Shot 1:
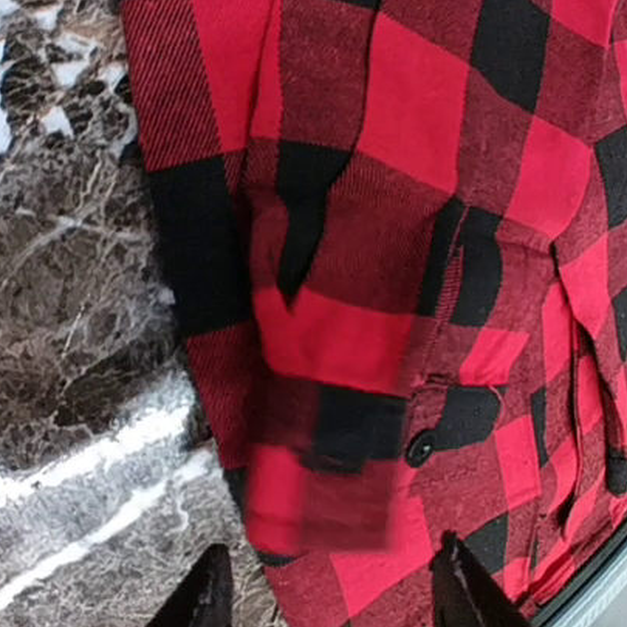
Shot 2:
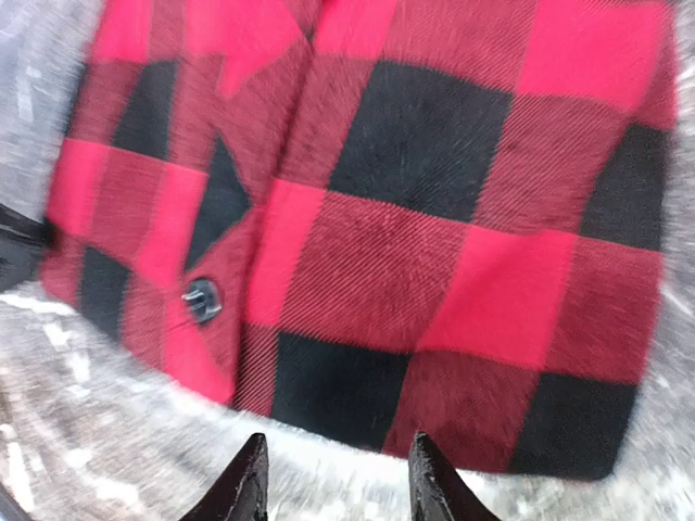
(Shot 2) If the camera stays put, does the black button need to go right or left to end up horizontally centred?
right
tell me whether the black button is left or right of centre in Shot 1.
right
